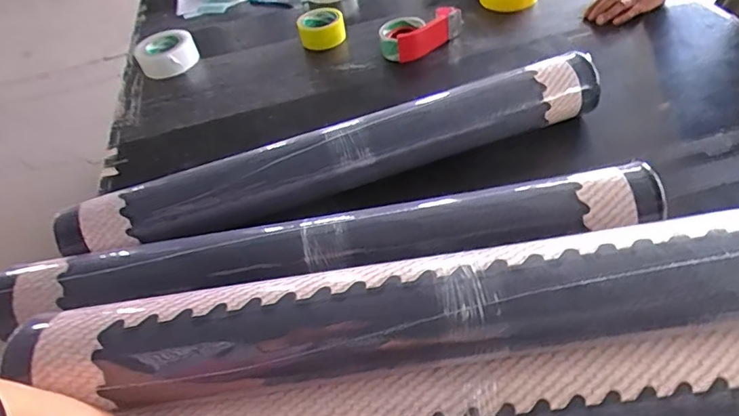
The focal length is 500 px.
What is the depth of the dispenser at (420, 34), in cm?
98.6
